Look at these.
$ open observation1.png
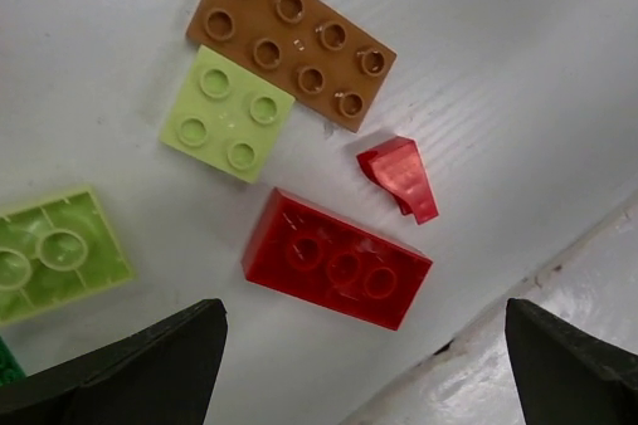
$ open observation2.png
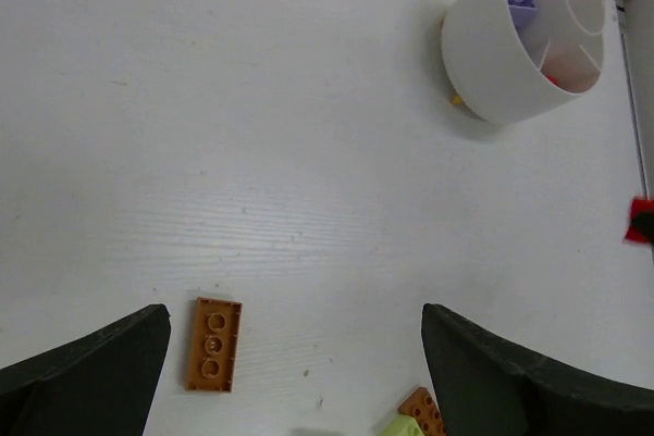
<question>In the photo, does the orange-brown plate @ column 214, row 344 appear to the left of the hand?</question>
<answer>Yep</answer>
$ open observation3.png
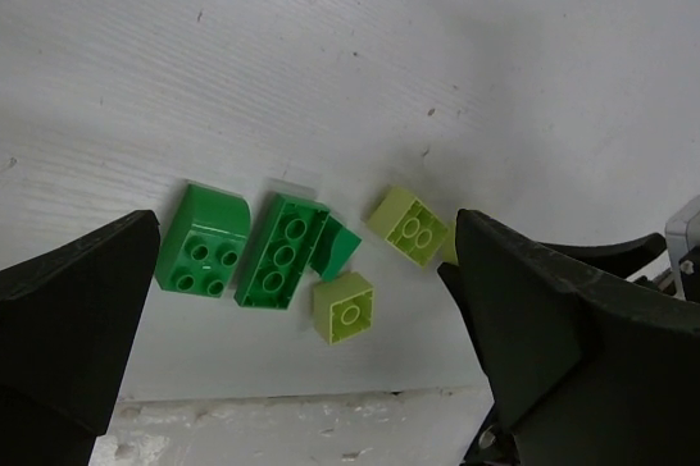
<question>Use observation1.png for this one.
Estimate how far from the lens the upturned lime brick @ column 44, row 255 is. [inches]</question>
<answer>6 inches</answer>
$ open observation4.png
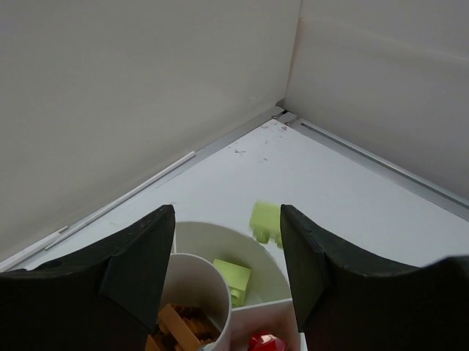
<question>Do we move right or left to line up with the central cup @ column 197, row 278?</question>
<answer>Left</answer>
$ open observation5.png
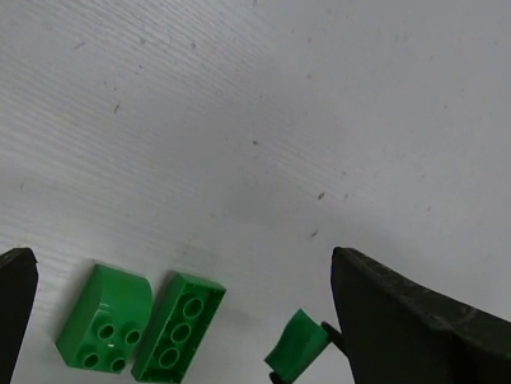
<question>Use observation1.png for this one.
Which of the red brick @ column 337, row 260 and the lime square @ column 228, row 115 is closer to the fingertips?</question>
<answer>The red brick</answer>
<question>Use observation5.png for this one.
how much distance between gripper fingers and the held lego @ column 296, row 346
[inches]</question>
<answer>5 inches</answer>
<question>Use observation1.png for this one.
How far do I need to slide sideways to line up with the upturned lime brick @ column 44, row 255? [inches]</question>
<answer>4 inches to the left</answer>
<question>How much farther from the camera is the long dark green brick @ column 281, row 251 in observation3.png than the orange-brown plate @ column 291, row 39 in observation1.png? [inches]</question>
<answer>4 inches</answer>
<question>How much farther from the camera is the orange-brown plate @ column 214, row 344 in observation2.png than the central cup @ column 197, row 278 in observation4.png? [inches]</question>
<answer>5 inches</answer>
